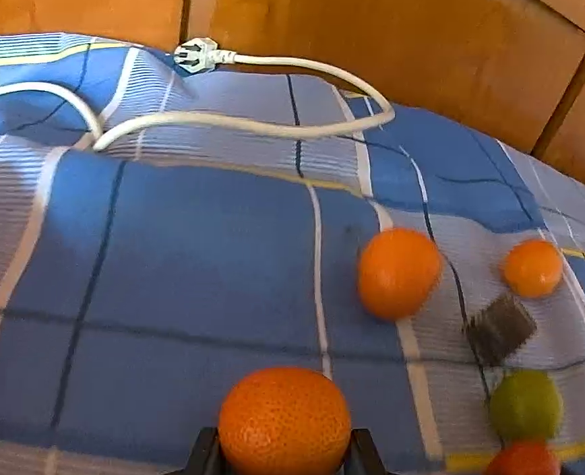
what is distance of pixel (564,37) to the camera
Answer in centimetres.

About 32.8 centimetres from the camera.

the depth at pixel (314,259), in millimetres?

The camera is 187 millimetres from pixel (314,259).

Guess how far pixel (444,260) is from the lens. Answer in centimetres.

21.8 centimetres from the camera.

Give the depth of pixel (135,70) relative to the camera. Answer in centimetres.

Looks like 28.2 centimetres.

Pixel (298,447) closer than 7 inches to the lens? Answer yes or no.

Yes.

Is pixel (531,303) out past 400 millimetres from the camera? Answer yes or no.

No.

